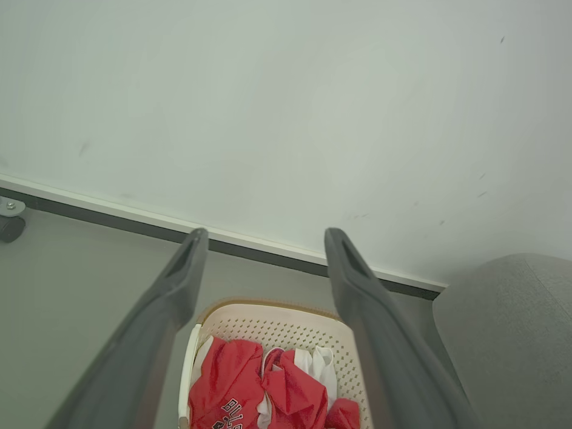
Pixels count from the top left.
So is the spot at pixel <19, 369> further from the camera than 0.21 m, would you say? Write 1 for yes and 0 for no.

1

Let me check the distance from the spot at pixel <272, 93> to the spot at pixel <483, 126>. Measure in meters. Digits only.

0.387

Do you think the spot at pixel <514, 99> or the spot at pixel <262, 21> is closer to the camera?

spot at pixel <262, 21>

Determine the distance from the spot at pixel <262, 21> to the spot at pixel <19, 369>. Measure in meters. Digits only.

0.627

